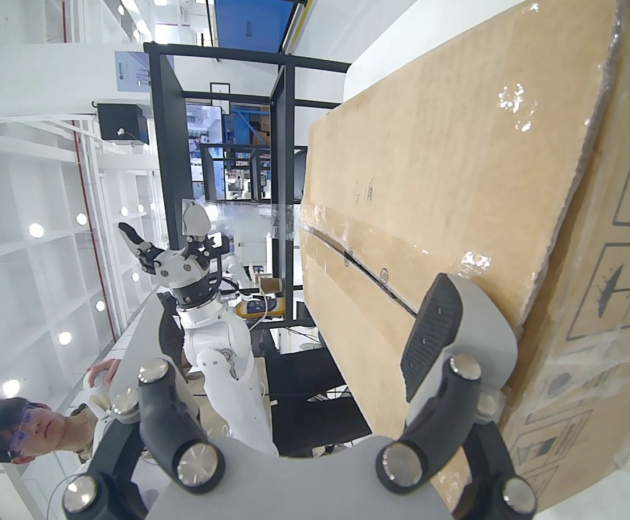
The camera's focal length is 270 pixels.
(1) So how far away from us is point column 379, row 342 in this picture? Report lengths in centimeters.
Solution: roughly 16.9 cm
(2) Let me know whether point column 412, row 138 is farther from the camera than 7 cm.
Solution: yes
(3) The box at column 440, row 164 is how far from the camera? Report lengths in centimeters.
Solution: roughly 11.6 cm
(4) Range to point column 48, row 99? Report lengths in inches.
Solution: roughly 106.3 in
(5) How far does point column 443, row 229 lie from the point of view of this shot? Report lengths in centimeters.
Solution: roughly 11.5 cm
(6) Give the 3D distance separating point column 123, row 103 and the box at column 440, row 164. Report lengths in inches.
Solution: roughly 156.1 in
